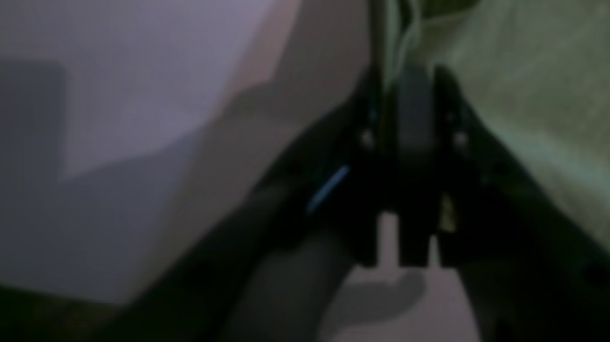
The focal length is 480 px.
point 600,155 z distance from camera: 13.6 centimeters
point 244,141 z distance from camera: 14.0 centimeters
point 423,15 z distance from camera: 12.3 centimeters
point 407,54 z distance from camera: 12.5 centimeters
point 215,115 z distance from camera: 13.8 centimeters
point 551,178 z distance from camera: 13.5 centimeters
point 51,69 camera range: 13.4 centimeters
